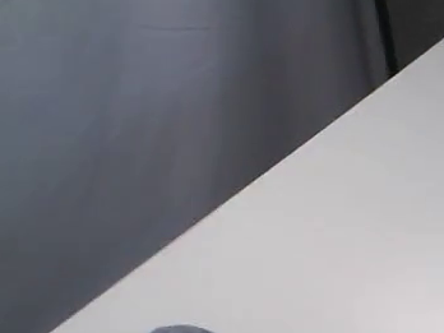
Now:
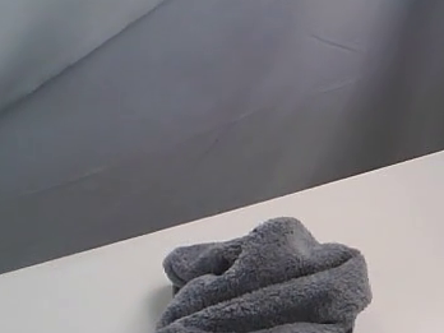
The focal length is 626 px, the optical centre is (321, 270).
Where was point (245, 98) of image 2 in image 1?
[106, 118]
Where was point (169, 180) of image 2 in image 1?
[57, 230]
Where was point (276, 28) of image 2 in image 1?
[110, 34]
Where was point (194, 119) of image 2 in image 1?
[58, 159]
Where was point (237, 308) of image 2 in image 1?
out of view
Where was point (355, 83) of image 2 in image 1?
[218, 60]
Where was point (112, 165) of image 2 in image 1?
out of view
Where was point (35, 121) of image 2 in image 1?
out of view
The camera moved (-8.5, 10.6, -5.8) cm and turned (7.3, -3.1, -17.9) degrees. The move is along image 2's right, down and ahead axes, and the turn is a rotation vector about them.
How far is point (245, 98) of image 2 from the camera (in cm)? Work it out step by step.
In image 1: (106, 118)
Lens distortion: small
With the camera's turn undone = (106, 118) rotated by (-7.3, 3.1, 17.9) degrees = (190, 150)
Parallax in x = 190 - 245 = -55 px
Pixels from centre = 190 - 321 = -131 px
Depth = (focal length * move right - pixels from centre * move ahead) / parallax = (626 * (-8.5) - (-131) * (-5.8)) / (-55) = (-5321 - 759.8) / (-55) = -6080.8 / (-55) = 110.6 cm
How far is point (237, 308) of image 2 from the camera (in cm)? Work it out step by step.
In image 1: out of view, so can't triangulate
Depth ~ 41.7 cm
